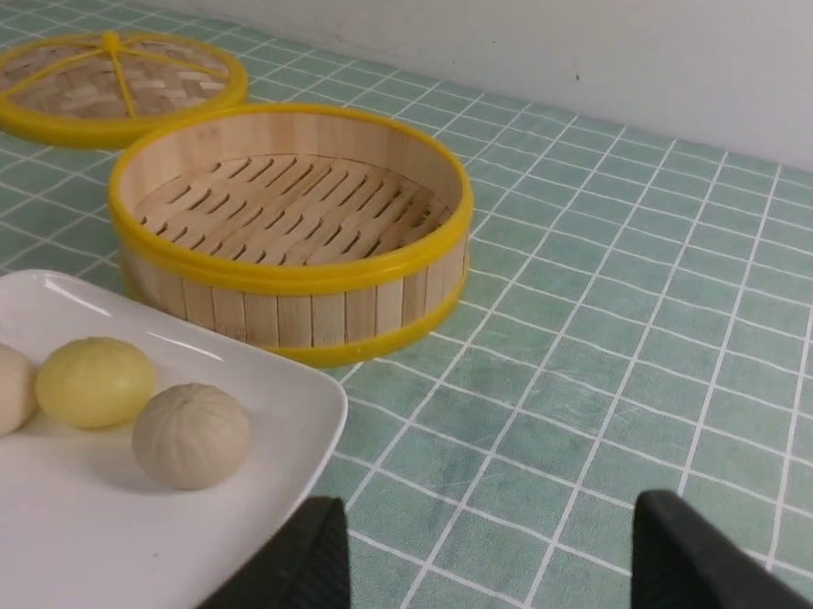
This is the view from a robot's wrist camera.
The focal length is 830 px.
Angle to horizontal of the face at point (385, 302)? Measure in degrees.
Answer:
roughly 88 degrees
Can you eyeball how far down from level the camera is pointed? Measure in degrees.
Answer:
roughly 36 degrees
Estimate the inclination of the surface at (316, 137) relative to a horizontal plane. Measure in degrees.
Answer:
roughly 88 degrees
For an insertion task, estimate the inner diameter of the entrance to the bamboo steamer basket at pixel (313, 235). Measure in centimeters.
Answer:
roughly 21.1 centimetres
